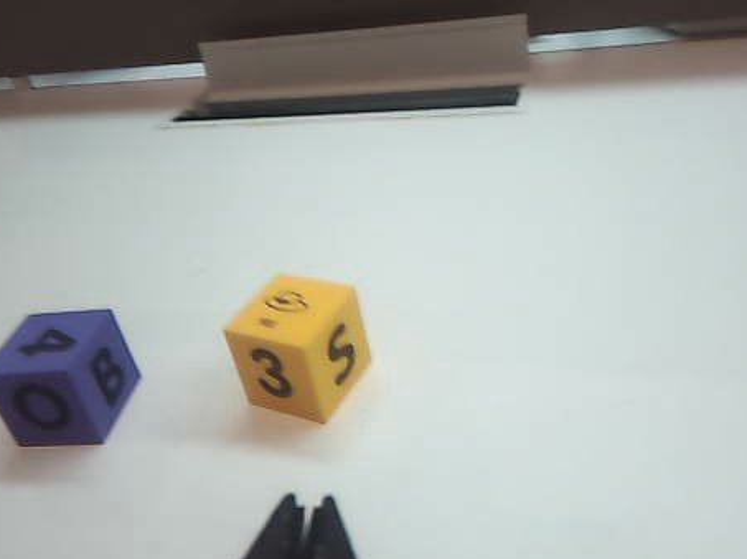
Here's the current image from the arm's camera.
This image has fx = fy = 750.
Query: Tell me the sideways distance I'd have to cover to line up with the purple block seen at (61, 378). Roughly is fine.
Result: 15 centimeters to the left, approximately.
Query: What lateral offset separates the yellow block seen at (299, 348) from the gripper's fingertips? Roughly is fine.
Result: 3 centimeters to the left, roughly.
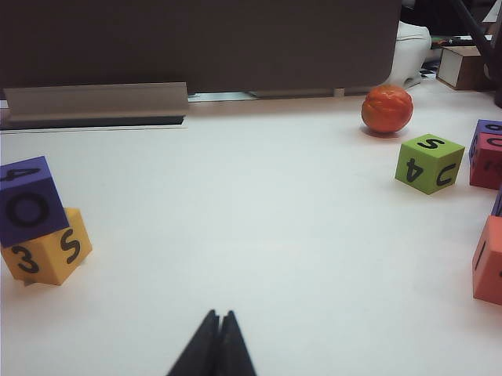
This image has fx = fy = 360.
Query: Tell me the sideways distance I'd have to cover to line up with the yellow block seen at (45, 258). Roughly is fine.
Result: 17 centimeters to the left, approximately.
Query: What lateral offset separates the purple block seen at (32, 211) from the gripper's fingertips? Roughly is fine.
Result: 17 centimeters to the left, roughly.
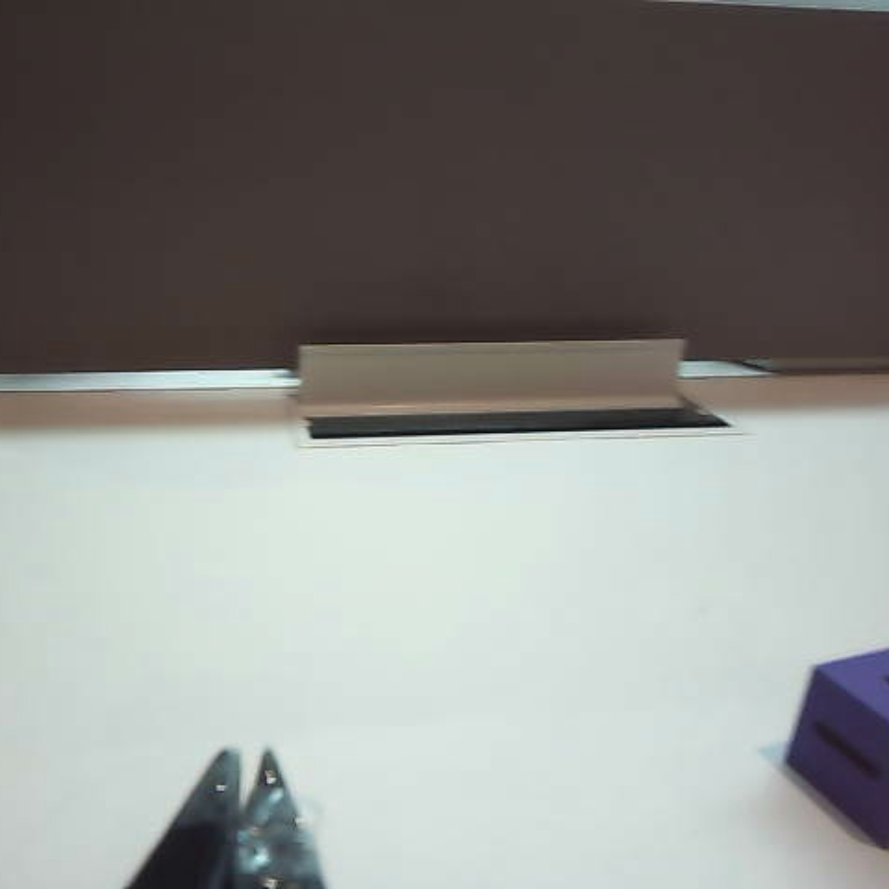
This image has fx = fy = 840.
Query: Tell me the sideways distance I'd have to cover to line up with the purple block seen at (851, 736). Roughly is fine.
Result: 21 centimeters to the right, approximately.
